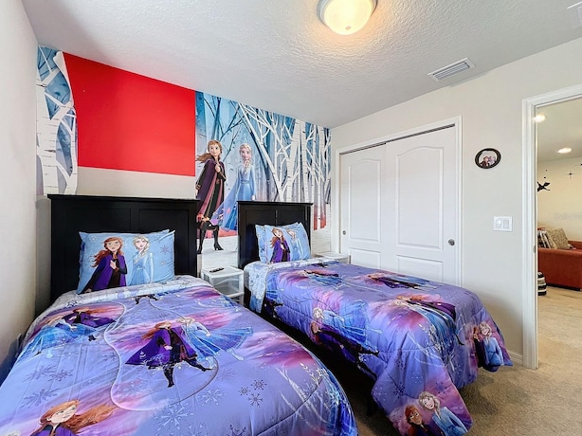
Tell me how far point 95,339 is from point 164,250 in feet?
3.05

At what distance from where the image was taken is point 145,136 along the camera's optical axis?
2.26 meters

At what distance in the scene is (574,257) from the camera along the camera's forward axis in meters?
3.98

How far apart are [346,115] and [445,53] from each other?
1302 mm

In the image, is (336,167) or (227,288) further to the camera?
(336,167)

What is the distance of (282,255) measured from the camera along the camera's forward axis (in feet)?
8.74

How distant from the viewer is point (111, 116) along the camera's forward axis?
2107mm

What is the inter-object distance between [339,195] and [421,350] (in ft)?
8.30

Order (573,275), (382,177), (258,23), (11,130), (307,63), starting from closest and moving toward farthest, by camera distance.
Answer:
(11,130) → (258,23) → (307,63) → (382,177) → (573,275)

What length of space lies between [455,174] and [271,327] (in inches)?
89.2

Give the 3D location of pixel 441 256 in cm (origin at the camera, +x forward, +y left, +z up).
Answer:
(262, -148, -38)

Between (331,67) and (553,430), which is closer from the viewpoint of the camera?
(553,430)

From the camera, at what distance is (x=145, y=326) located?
3.98ft

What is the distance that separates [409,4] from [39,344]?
8.16 feet

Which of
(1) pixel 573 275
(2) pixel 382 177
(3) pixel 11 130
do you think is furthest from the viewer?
(1) pixel 573 275

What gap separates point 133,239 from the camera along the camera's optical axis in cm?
189

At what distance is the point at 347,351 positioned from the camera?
5.33 feet

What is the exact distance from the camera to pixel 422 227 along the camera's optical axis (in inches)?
108

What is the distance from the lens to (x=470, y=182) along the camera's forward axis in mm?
2400

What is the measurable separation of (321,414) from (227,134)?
2.53 meters

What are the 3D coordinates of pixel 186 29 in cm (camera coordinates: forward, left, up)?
(168, 68, 122)

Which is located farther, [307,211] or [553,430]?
[307,211]

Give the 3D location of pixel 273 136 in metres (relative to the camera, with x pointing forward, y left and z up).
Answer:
(3.09, 0.21, 0.97)
